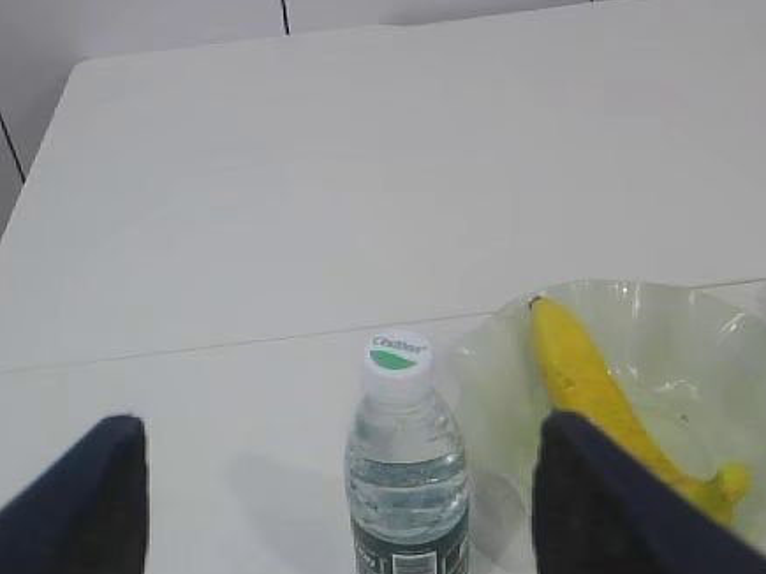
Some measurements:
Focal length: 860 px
Q1. Give your best guess for how wide the white cap located at (398,354) is. (in cm) Roughly is fine. Format: JSON
A1. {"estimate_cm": 3}

Q2. what is distance of the bottle located at (405,469) to the camera
(in cm) Roughly is fine. Format: JSON
A2. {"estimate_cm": 38}

